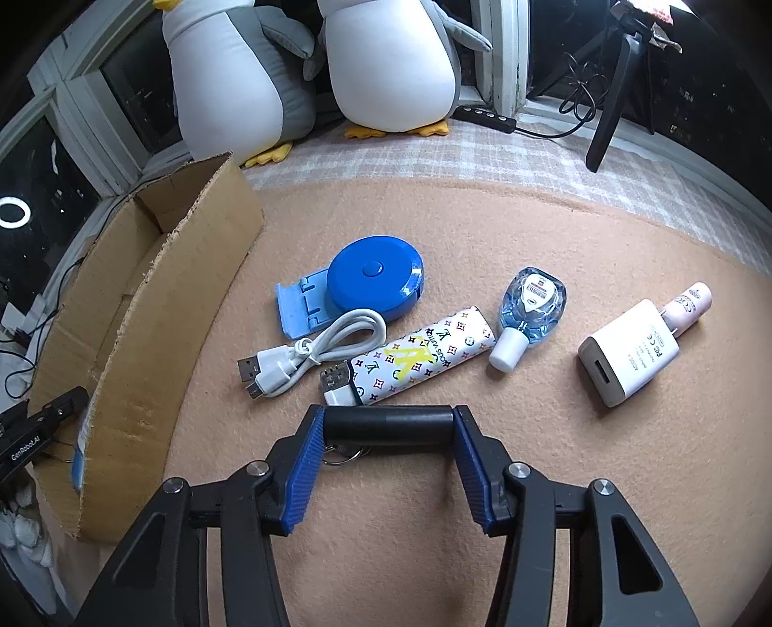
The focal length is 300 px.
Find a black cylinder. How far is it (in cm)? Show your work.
Pixel: (388, 420)
Edges: (388, 406), (388, 446)
Size in the image = 446 - 406 = 40 px
Actual size ≈ 1.6 cm
Distance = focal length * actual size / size in the image = 300 * 1.6 / 40 = 12.0 cm
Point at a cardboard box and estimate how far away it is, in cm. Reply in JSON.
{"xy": [145, 337], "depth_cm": 11.2}
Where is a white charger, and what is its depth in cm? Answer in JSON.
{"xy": [627, 352], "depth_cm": 10.2}
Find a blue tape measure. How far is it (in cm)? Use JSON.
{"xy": [374, 279], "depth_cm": 14.4}
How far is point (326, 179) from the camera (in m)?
0.227
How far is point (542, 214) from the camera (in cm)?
17.3
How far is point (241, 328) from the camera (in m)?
0.166
